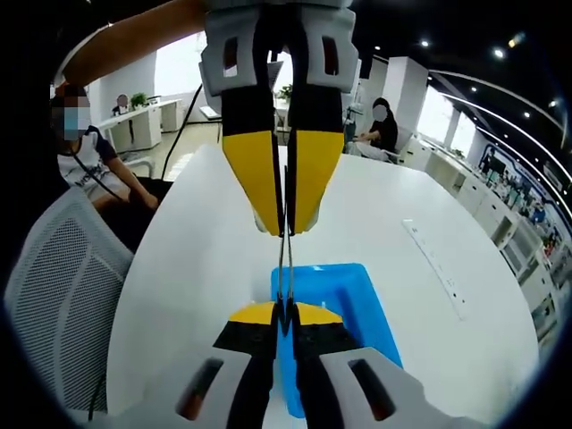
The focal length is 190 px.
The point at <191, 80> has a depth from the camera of 298.5 cm.
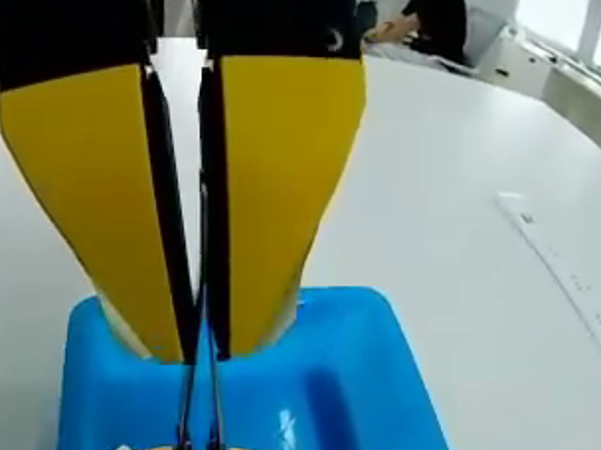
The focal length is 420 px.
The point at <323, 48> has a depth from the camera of 5.6 cm.
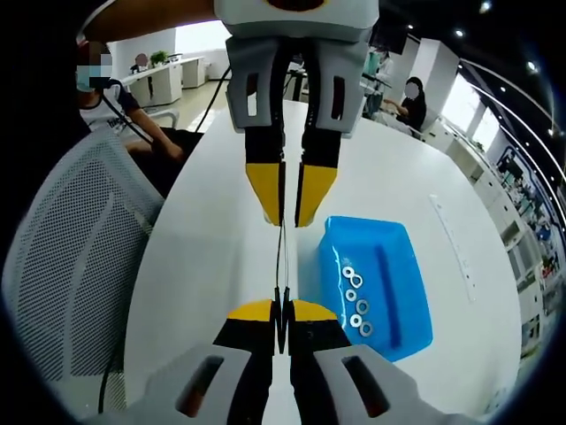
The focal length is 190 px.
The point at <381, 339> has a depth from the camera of 16.8 cm.
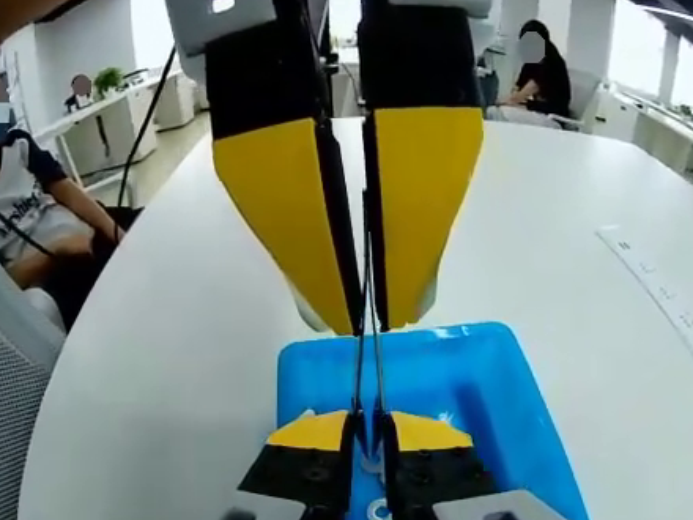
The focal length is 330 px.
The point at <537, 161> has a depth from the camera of 47.8 cm.
